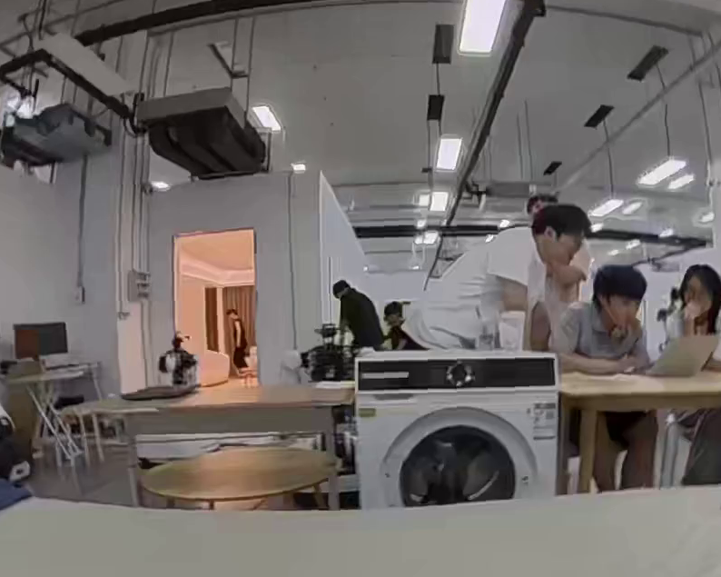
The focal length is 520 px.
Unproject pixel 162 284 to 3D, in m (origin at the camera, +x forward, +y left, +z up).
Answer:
(6.537, 2.592, 0.133)

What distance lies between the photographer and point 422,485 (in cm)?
140.6

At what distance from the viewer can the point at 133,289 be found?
242.08 inches

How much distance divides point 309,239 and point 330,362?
3.872m

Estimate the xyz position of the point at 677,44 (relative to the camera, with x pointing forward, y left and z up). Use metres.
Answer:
(6.149, -4.356, 3.806)

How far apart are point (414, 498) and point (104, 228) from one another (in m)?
5.716

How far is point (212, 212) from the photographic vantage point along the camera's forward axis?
6.611 meters

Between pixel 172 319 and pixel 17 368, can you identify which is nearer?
pixel 17 368

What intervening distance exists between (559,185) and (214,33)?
6.171 meters

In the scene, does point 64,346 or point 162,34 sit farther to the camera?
point 162,34

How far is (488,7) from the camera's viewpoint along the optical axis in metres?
3.585

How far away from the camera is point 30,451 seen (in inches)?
126.76

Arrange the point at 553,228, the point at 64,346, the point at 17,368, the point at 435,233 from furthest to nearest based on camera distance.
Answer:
the point at 435,233 → the point at 64,346 → the point at 17,368 → the point at 553,228

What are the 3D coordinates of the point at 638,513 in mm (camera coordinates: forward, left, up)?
(774, -506, -385)

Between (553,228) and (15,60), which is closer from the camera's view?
(553,228)

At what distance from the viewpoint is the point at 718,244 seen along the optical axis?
5.767 metres

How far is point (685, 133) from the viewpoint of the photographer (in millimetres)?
6742

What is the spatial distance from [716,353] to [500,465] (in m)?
1.323

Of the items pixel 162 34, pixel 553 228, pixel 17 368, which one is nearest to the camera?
pixel 553 228

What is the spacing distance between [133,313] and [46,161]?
2284 mm

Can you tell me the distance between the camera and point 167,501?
5.287ft

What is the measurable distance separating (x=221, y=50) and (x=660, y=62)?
20.800 feet

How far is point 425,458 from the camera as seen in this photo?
1.407m
